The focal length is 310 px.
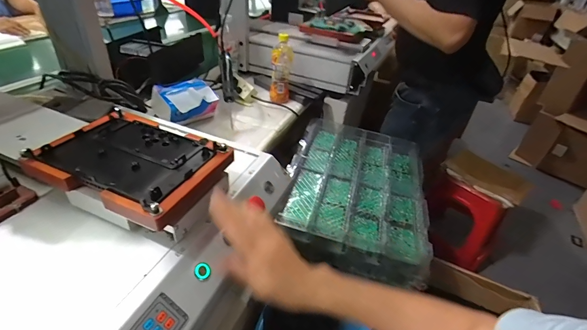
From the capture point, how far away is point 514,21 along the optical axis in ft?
6.48

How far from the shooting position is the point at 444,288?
1.05 m

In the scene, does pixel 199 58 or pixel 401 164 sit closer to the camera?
pixel 401 164

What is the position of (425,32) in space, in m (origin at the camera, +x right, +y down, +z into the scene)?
(0.321, -0.322, 0.752)

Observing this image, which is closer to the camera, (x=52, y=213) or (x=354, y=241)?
(x=52, y=213)

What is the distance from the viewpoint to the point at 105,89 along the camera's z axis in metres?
0.63

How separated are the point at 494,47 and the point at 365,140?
73.2cm

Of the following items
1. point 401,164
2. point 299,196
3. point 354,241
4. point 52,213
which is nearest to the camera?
point 52,213

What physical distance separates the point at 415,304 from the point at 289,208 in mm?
391

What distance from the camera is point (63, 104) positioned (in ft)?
1.97

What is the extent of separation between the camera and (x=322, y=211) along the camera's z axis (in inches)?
29.68

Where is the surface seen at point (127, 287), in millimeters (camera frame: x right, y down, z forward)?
(-181, 133, 338)

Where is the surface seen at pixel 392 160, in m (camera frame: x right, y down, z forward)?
(0.302, -0.015, 0.950)

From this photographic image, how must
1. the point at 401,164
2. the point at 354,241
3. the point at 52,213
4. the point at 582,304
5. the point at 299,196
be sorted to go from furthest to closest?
the point at 582,304, the point at 401,164, the point at 299,196, the point at 354,241, the point at 52,213

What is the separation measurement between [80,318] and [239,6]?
37.63 inches

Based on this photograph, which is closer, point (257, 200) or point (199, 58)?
point (257, 200)

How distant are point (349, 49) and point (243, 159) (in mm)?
684

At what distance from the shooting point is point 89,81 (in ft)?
2.01

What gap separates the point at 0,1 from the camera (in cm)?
147.4

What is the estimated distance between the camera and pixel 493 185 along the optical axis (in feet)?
4.08

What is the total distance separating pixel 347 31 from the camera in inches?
40.84

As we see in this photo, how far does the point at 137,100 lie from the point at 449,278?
1.04 m

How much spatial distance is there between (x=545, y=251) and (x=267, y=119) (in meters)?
1.60
